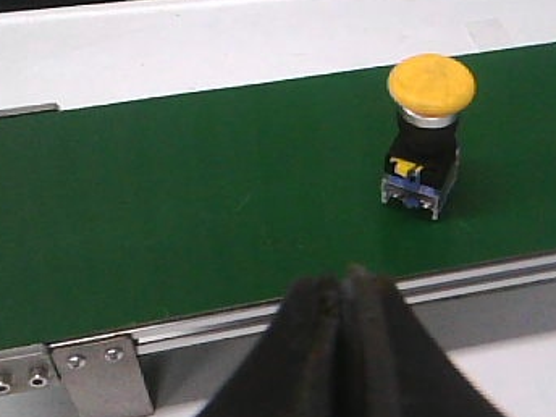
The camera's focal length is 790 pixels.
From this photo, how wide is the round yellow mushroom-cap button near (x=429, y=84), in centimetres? The true width of the round yellow mushroom-cap button near (x=429, y=84) is 3.8 centimetres.
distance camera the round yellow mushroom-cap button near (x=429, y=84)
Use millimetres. In camera coordinates, the round yellow mushroom-cap button near (x=429, y=84) has a depth of 342 millimetres.
